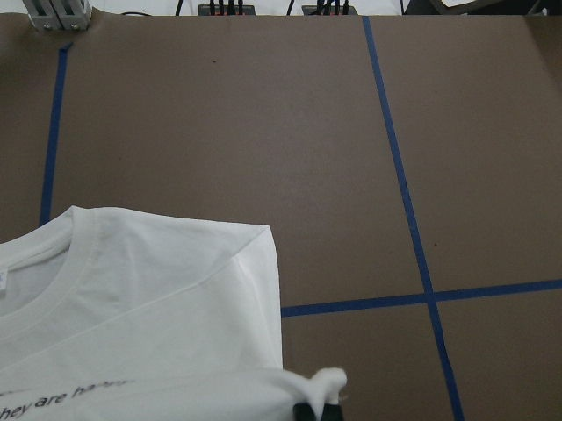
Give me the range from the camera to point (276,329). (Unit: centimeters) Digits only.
39.7
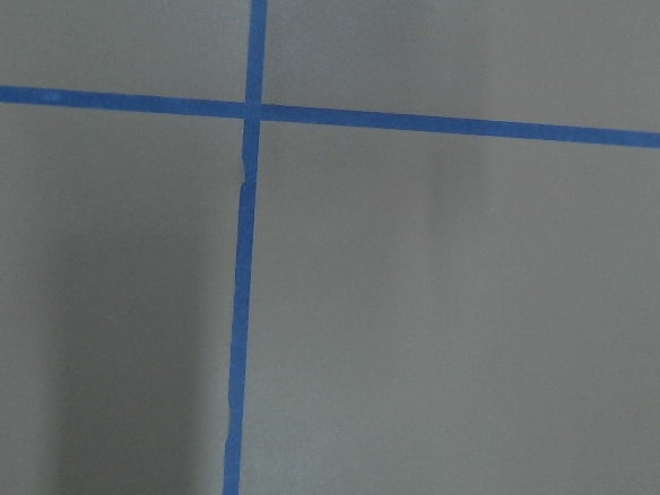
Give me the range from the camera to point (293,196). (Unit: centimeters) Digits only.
32.7
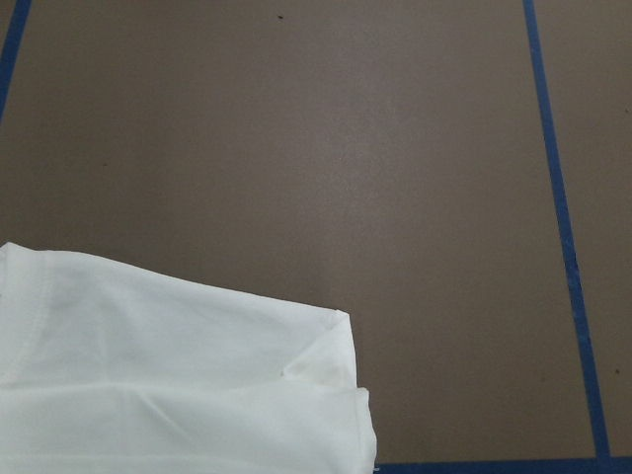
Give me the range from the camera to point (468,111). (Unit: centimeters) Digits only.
35.6
